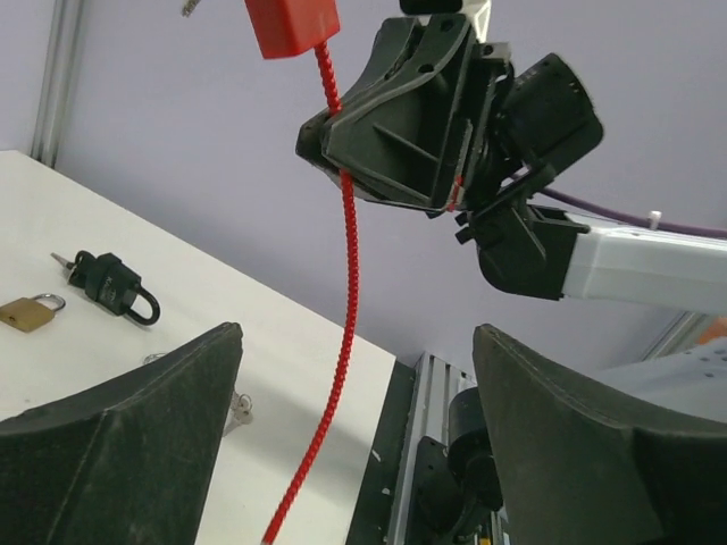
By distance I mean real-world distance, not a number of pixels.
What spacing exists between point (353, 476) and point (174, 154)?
571mm

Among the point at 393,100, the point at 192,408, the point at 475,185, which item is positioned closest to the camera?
the point at 192,408

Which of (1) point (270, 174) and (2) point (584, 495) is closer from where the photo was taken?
(2) point (584, 495)

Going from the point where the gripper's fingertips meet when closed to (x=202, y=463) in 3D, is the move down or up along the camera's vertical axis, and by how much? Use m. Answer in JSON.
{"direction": "down", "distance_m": 0.031}

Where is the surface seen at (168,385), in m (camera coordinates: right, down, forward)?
(-0.043, 0.023, 0.096)

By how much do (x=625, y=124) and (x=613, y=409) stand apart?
0.633m

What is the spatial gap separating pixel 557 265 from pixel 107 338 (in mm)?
439

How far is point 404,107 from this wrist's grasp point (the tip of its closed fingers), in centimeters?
12.2

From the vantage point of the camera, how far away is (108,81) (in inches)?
27.39

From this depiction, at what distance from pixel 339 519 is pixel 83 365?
0.283m

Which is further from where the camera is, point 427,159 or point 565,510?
point 427,159

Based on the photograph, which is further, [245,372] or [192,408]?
[245,372]

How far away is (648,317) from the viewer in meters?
0.679

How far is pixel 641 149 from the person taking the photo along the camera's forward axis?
0.593 meters

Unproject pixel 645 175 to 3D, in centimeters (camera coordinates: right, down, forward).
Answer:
(38.6, -14.2, 60.3)

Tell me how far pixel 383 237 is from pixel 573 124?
43.3 centimetres

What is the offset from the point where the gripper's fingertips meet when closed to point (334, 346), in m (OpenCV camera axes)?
(-0.042, 0.080, 0.491)

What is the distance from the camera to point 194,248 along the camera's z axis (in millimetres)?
698

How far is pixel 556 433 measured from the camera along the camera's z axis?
88 millimetres

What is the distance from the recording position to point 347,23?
0.610 m

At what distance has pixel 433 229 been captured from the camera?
68.6cm

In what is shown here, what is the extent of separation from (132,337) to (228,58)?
434 millimetres

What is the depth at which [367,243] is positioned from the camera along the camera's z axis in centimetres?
71.1

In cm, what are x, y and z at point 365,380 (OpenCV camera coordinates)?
(-0.1, 14.0, 60.5)

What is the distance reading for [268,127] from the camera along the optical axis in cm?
67.9

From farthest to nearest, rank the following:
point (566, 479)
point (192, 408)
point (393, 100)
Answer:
point (393, 100)
point (192, 408)
point (566, 479)

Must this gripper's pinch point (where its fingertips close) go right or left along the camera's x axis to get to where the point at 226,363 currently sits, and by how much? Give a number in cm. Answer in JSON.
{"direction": "left", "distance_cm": 3.9}
